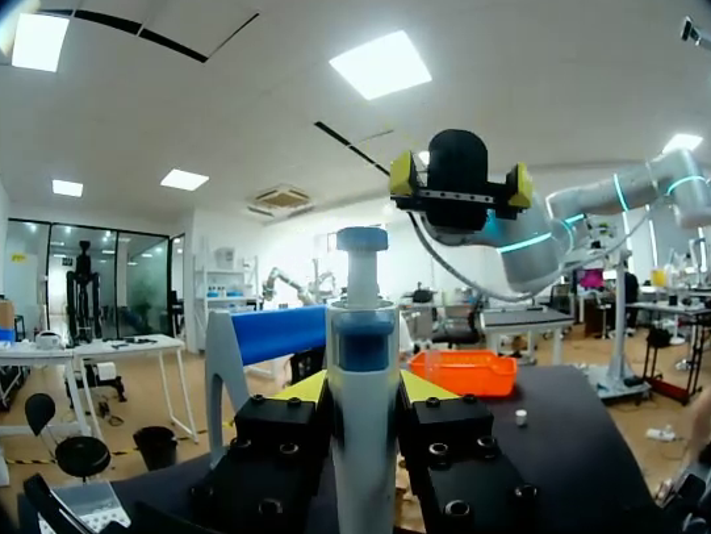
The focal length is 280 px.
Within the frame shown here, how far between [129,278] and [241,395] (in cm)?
590.4

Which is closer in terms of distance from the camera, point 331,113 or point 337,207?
point 331,113

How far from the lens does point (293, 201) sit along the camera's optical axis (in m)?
4.583

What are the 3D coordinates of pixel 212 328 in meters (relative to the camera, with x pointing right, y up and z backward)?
(-0.174, -0.074, -0.301)

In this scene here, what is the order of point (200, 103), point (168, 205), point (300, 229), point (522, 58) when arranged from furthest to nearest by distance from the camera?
point (300, 229)
point (168, 205)
point (200, 103)
point (522, 58)

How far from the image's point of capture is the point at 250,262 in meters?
5.195

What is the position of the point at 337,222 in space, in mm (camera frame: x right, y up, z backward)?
(-390, 932, -5872)

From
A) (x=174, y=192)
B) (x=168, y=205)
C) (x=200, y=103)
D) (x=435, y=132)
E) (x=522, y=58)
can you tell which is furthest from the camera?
(x=168, y=205)

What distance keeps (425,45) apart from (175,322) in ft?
20.780

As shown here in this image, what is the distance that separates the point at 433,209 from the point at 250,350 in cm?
26.8

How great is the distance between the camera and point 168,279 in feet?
16.404

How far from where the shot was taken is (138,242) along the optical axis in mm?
4443

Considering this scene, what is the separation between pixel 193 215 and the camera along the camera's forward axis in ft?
14.476

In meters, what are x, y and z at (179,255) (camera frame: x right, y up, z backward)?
(-3.791, 0.246, -5.156)

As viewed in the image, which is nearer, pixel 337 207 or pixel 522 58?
pixel 522 58

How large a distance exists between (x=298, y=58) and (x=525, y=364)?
10.022 feet

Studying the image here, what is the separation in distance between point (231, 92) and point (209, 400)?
233.7 cm

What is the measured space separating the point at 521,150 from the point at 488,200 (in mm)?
3528

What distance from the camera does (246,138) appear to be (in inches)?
100.31

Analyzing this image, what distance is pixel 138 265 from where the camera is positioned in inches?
174.18

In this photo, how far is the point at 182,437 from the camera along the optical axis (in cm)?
146.9

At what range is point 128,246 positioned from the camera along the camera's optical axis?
13.870 feet

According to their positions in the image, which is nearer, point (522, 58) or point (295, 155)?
point (522, 58)
